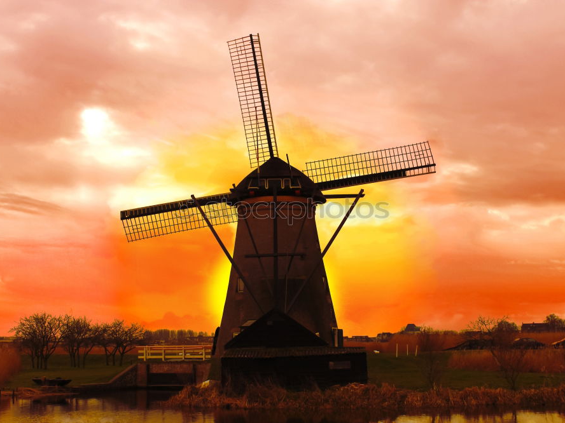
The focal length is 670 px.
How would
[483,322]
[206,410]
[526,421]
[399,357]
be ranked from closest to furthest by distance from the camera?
[526,421]
[206,410]
[399,357]
[483,322]

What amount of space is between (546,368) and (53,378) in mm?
26021

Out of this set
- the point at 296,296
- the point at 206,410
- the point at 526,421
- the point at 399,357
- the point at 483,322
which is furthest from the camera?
the point at 483,322

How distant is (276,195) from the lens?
32.8 meters

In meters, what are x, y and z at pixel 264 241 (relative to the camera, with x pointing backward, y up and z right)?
(-34.40, -1.53, -0.94)

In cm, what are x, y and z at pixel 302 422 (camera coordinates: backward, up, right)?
(-2228, -704, 67)

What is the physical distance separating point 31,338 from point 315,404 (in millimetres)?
34228

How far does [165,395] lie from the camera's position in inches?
1298

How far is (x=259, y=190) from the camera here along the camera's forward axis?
34310 mm

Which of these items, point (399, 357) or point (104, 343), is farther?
point (104, 343)

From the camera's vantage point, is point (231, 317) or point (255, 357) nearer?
point (255, 357)

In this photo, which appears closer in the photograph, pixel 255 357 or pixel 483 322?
pixel 255 357

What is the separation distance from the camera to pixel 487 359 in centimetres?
3655

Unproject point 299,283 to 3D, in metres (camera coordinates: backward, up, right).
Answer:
(-33.53, -3.63, 0.88)

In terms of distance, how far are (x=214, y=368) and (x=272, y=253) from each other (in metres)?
6.29

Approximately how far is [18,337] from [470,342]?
36.1 meters

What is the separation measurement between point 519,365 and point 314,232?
1216 cm

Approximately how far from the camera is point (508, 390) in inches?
1007

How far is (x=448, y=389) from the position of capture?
2532 centimetres

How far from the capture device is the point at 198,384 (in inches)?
1303

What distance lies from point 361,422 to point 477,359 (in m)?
17.3

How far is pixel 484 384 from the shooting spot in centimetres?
2798

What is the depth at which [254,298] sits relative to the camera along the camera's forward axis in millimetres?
32560
